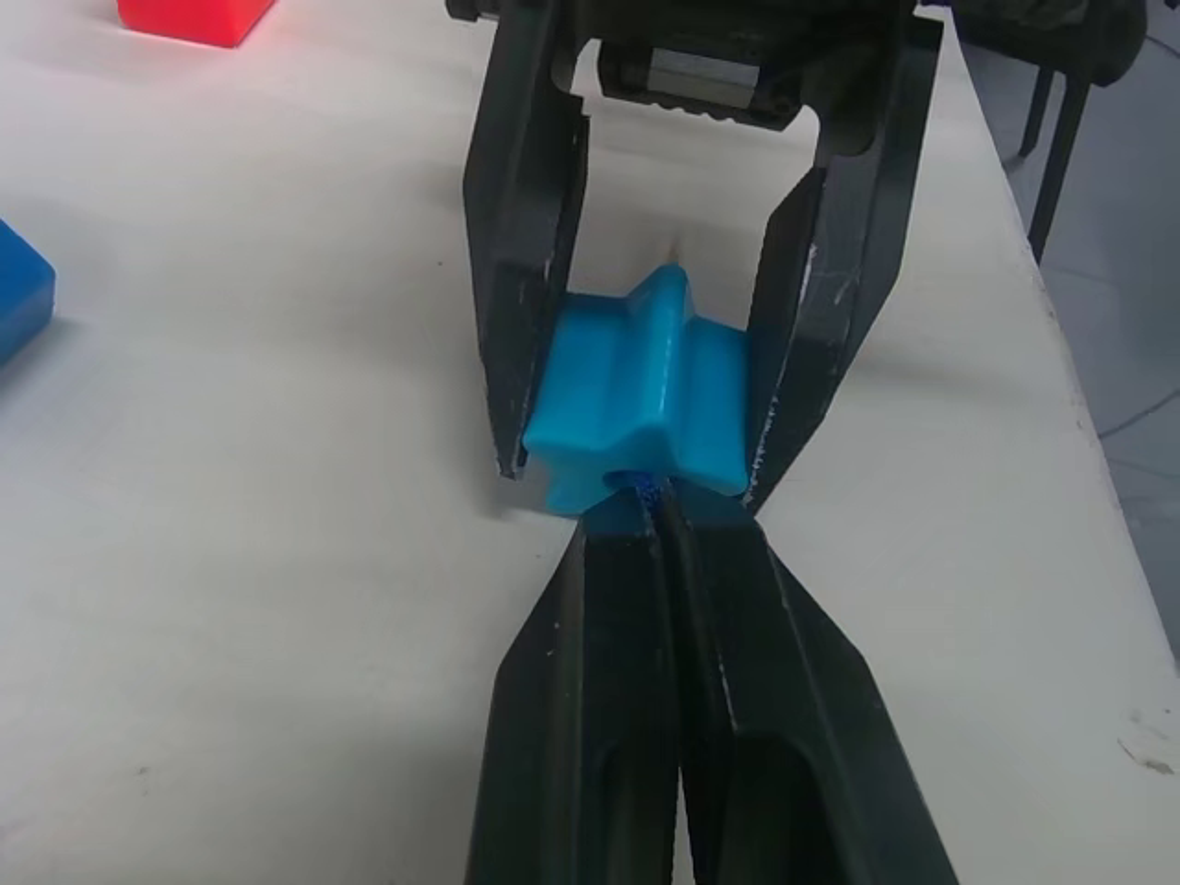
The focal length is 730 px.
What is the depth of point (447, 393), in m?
0.137
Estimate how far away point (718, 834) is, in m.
0.061
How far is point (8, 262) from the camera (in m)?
0.112
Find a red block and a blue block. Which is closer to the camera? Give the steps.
Red block: at (231, 28), depth: about 19.9 cm
Blue block: at (640, 395), depth: about 10.1 cm
Compare the depths: 10.1 < 19.9
Answer: blue block
